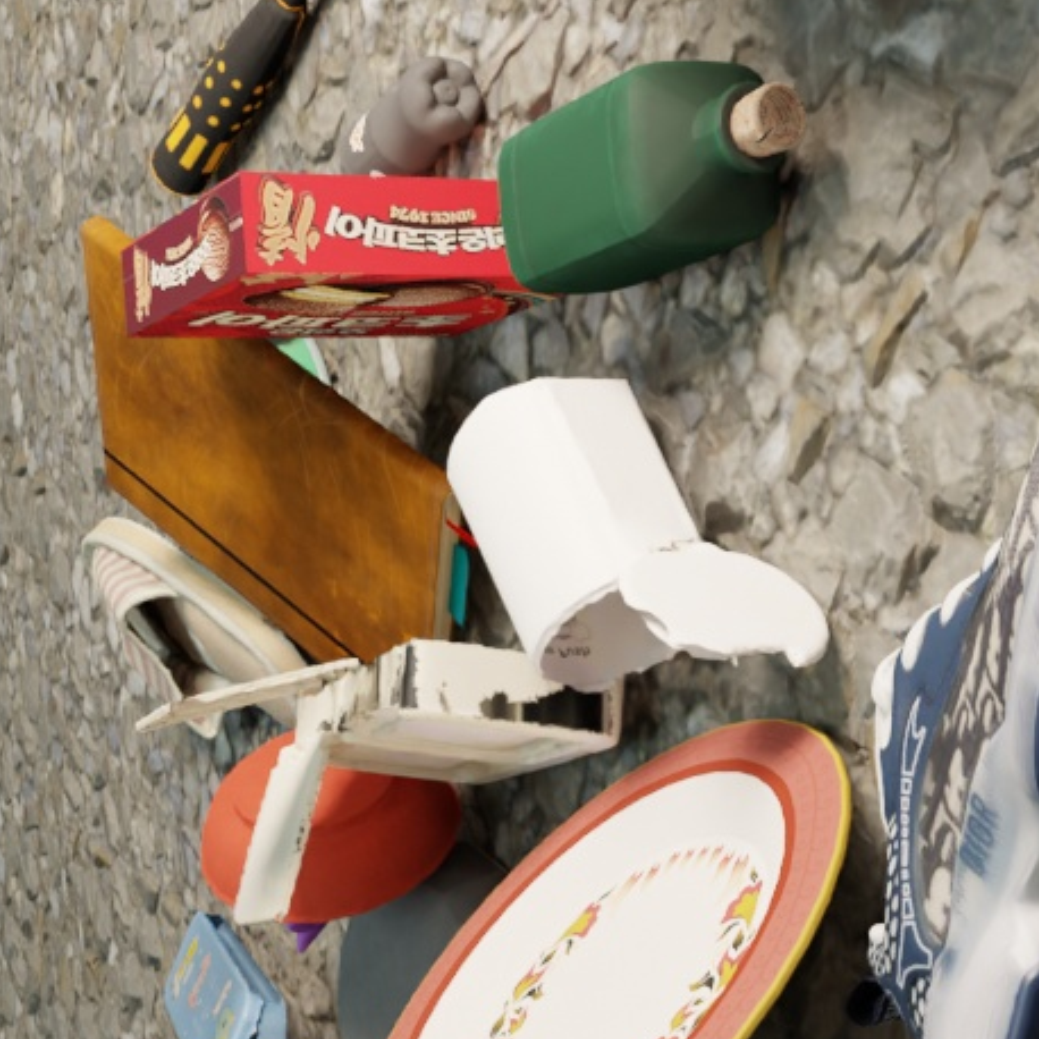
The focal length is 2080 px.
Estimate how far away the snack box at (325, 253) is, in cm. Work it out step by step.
Edge pixels: (122, 292), (534, 295)
True span across the line of sight ≈ 16.4 cm
Span in the image = sqrt((534 - 122)^2 + (295 - 292)^2) = 412 px
Depth = focal length * true span / span in the image = 2080 * 16.4 / 412 = 82.8 cm
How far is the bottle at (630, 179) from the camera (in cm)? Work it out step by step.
Edge pixels: (498, 192), (797, 117)
True span across the line of sight ≈ 10.5 cm
Span in the image = sqrt((797 - 498)^2 + (192 - 117)^2) = 308 px
Depth = focal length * true span / span in the image = 2080 * 10.5 / 308 = 70.9 cm
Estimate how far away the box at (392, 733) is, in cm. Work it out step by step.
Edge pixels: (225, 899), (623, 692)
True span across the line of sight ≈ 17.9 cm
Span in the image = sqrt((623 - 225)^2 + (899 - 692)^2) = 449 px
Depth = focal length * true span / span in the image = 2080 * 17.9 / 449 = 82.9 cm
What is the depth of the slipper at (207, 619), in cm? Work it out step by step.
Edge pixels: (102, 519), (276, 675)
True span across the line of sight ≈ 12.8 cm
Span in the image = sqrt((276 - 102)^2 + (675 - 519)^2) = 234 px
Depth = focal length * true span / span in the image = 2080 * 12.8 / 234 = 113.8 cm
